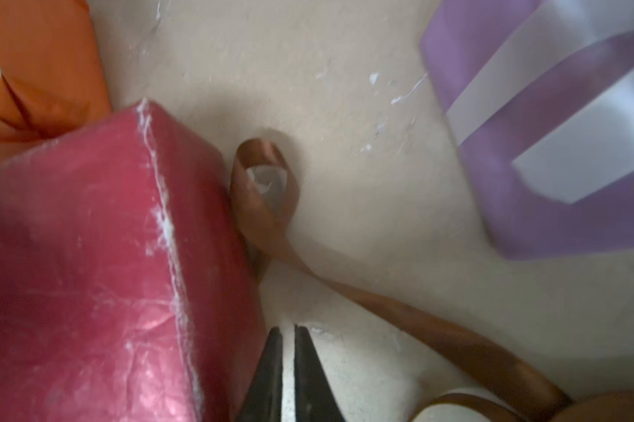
Prompt: Exercise: find the lateral displacement from the fingertips to the brown ribbon near (x=502, y=372). Report lengths in inches. Round it.
Response: Right: 4 inches.

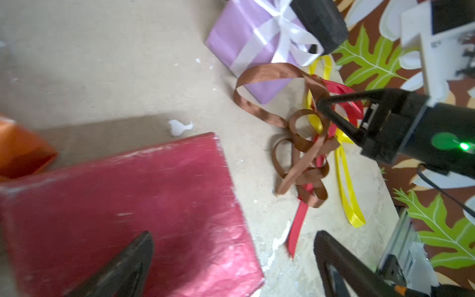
Prompt: Exercise: find the lateral displacement from the fingertips to the white ribbon near (x=296, y=37). Report lengths in inches. Round it.
Response: Right: 3 inches.

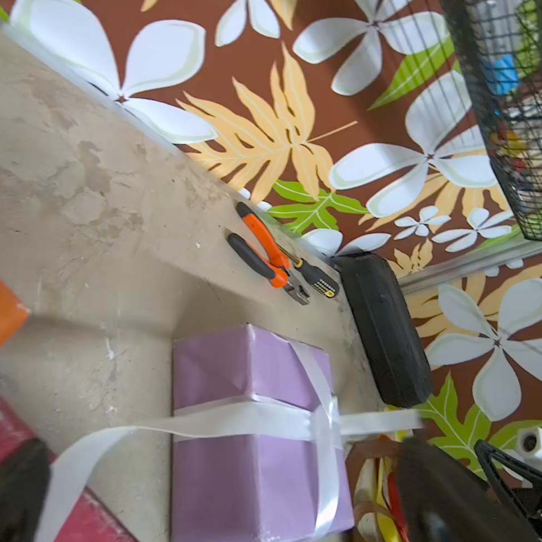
Prompt: Exercise: find the lateral displacement from the fingertips to the white ribbon. Report lengths in inches. Round it.
Response: Right: 1 inch.

